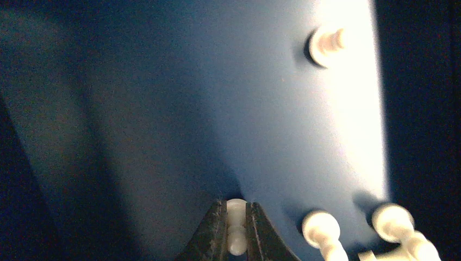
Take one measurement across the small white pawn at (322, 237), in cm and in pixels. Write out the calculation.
Physical size: about 1.4 cm
Edges: (308, 242), (340, 233)
Size in pixels = sqrt((340 - 308)^2 + (242 - 233)^2) = 33 px
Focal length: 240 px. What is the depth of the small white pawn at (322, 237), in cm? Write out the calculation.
Depth = focal length * physical size / size in pixels = 240 * 1.4 / 33 = 10.2 cm
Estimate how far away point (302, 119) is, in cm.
9.8
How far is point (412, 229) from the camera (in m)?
0.094
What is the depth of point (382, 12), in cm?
8.9
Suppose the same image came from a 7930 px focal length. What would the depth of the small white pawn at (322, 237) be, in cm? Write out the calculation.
Depth = focal length * physical size / size in pixels = 7930 * 1.4 / 33 = 336.4 cm
